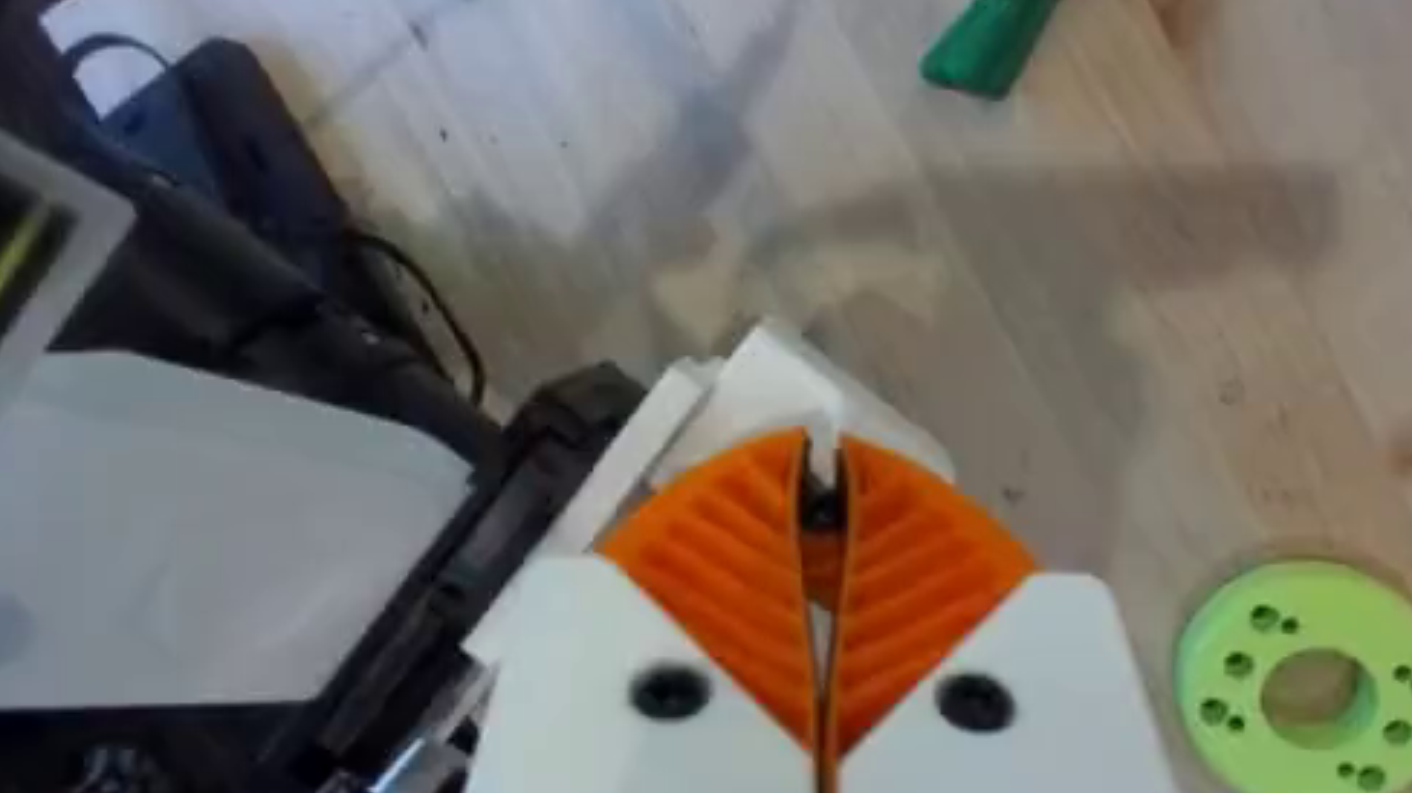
[INFO] grip width for the green disc at (1303,606): 0.091 meters
[INFO] distance from camera to the green disc at (1303,606): 0.360 meters
